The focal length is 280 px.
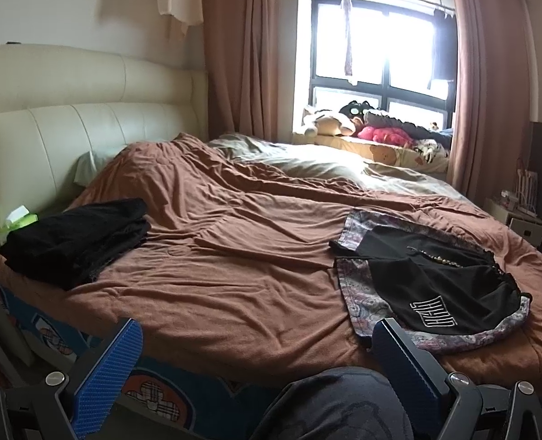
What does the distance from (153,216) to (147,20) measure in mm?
1313

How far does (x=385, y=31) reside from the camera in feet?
6.890

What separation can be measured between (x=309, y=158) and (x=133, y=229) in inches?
39.85

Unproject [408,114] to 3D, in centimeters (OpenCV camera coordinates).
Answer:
(141.5, -108.8, 245.3)

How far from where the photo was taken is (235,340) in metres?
0.347

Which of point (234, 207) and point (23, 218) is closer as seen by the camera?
point (23, 218)

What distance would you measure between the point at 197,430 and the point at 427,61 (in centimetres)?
311.3

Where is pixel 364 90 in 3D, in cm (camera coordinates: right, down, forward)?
(95.1, -130.3, 246.7)

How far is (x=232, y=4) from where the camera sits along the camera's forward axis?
154.0 centimetres

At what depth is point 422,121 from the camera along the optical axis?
2.445 metres

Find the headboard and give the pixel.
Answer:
[71, 105]

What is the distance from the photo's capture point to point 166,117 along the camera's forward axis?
1444 mm

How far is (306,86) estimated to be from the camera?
241.1 centimetres

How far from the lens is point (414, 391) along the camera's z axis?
0.076 metres

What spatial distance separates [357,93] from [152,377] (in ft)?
9.300

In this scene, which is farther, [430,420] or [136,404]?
[136,404]

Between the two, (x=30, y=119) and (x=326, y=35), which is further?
(x=326, y=35)

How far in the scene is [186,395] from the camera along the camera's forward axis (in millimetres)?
362
